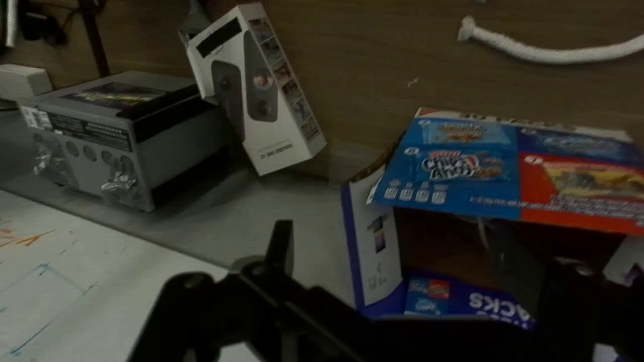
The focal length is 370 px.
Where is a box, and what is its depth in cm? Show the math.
Pixel: (244, 76)
Endpoints: (217, 20), (287, 166)
Size in pixels = √((287 - 217)² + (166 - 20)²) = 162 px
Physical size ≈ 23.1 cm
Depth = focal length × physical size / size in pixels = 370 × 23.1 / 162 = 52.8 cm
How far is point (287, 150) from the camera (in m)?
0.569
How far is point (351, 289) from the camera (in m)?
0.446
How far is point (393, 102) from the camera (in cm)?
53.2
